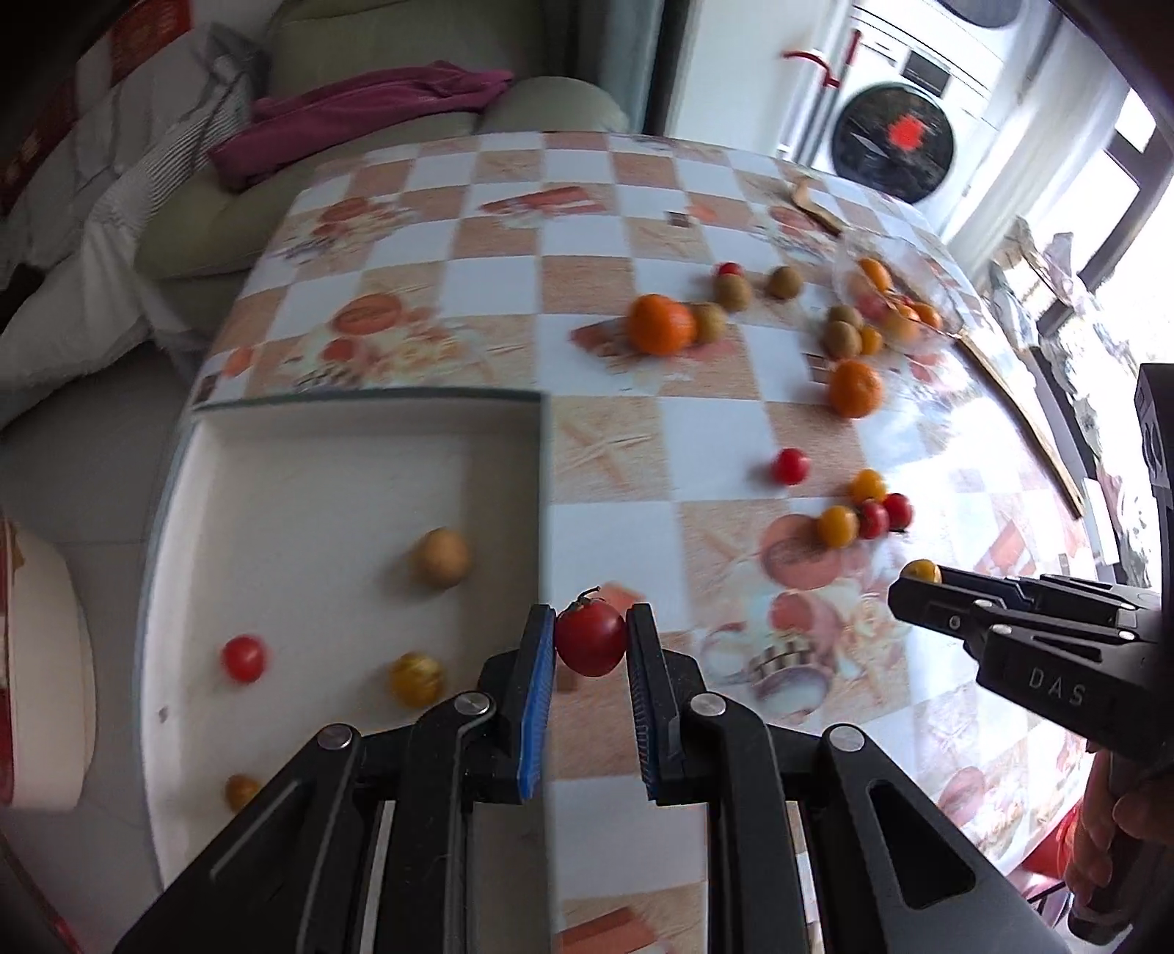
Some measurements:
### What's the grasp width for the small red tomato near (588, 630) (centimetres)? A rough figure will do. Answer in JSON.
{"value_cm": 2}

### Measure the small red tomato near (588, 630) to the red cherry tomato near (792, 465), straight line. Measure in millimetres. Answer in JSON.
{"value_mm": 158}

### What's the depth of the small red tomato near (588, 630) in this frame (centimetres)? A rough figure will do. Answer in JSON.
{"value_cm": 11}

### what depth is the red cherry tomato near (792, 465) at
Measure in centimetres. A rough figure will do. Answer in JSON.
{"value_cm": 22}

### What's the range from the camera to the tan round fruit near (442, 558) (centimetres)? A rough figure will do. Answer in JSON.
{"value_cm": 17}

